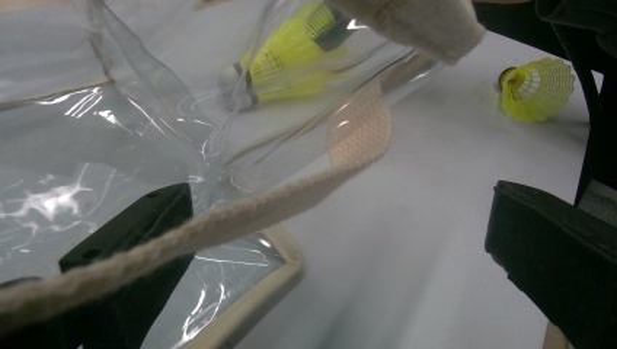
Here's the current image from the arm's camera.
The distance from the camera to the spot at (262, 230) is 0.18 meters.
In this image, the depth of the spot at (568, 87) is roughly 0.31 meters.
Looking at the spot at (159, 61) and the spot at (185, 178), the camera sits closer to the spot at (185, 178).
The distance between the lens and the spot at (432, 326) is 0.17 meters.
